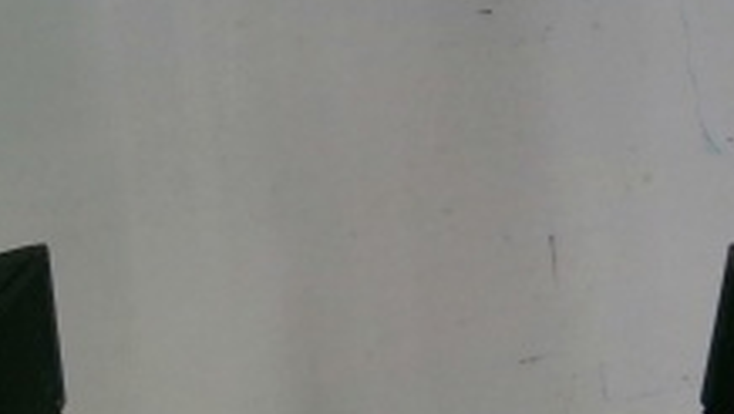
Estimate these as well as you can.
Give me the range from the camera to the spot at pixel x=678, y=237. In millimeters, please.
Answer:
about 281 mm
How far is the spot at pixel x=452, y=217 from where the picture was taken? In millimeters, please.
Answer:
about 265 mm
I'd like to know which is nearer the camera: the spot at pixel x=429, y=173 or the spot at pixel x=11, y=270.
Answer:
the spot at pixel x=11, y=270
